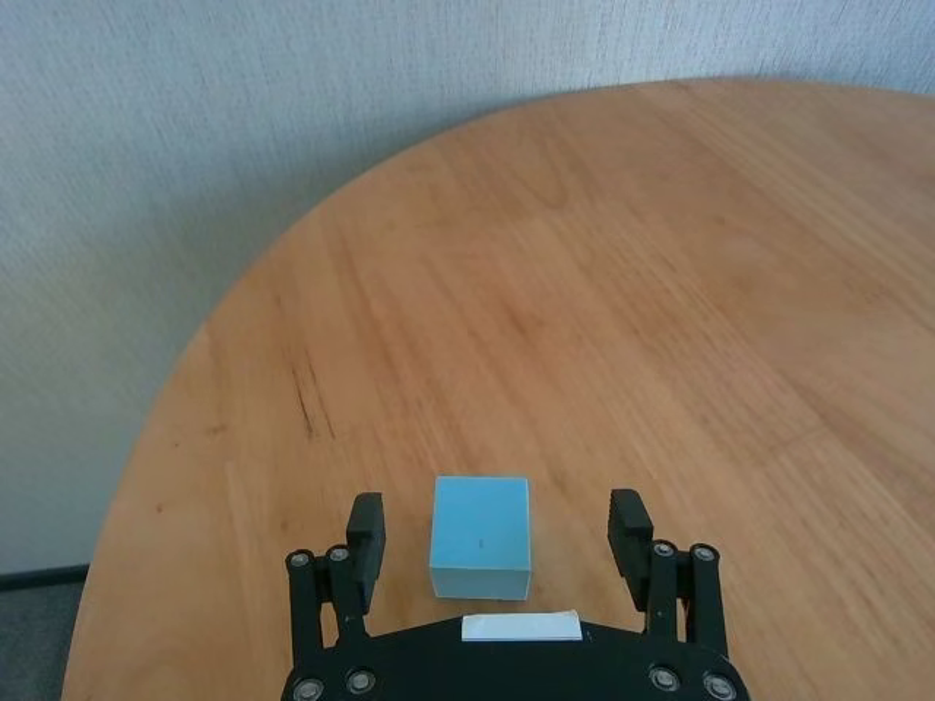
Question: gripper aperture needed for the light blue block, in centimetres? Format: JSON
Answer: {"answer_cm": 3}

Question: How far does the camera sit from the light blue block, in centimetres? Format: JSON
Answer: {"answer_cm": 17}

